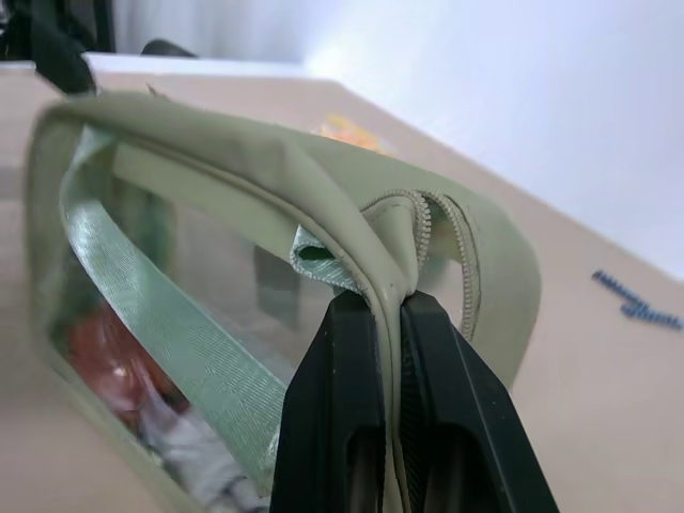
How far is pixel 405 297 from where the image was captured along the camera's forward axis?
0.279ft

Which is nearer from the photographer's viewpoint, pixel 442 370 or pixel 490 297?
pixel 442 370

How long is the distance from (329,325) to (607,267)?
1.780ft

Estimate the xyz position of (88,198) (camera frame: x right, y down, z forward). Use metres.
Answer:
(-0.103, -0.024, 0.173)

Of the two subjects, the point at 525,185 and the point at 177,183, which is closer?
the point at 177,183

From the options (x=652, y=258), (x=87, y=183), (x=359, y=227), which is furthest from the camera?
(x=652, y=258)

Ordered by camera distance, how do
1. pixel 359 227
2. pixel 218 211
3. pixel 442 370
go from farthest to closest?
pixel 218 211
pixel 359 227
pixel 442 370

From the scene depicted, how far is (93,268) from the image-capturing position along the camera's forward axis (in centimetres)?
16.3

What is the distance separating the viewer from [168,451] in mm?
199

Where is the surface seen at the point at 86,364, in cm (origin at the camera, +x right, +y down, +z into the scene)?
(-12.7, 5.5, 21.1)

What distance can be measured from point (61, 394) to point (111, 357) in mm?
57

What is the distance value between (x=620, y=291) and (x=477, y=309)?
0.450 metres

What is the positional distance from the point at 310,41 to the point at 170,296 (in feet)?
2.807

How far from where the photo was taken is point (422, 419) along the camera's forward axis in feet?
0.209

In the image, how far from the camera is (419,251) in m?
0.095

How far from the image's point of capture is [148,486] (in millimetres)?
197

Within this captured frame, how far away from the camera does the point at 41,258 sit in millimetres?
201

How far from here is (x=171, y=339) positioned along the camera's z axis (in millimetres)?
142

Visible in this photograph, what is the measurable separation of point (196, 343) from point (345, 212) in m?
0.074

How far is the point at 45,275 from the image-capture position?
20.3 cm

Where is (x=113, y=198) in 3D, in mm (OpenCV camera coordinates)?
(-95, -25, 179)

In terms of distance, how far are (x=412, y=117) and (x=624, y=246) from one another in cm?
39.6

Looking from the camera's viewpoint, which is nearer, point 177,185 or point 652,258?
point 177,185
